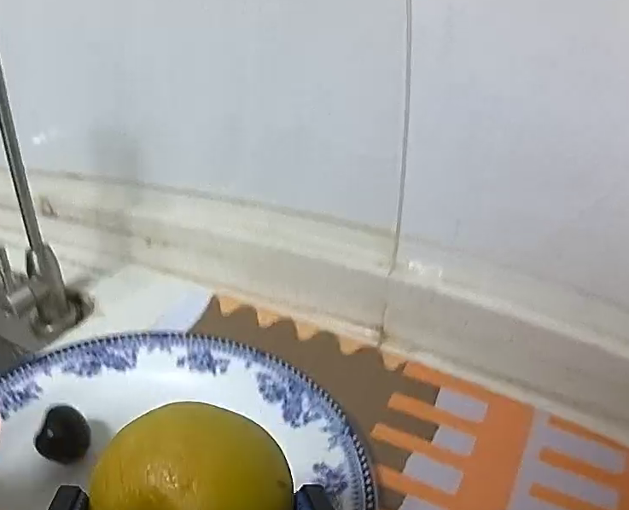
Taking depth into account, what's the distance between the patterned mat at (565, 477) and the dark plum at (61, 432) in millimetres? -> 251
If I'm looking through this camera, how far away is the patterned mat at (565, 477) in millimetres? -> 231
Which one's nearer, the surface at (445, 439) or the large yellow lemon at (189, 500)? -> large yellow lemon at (189, 500)
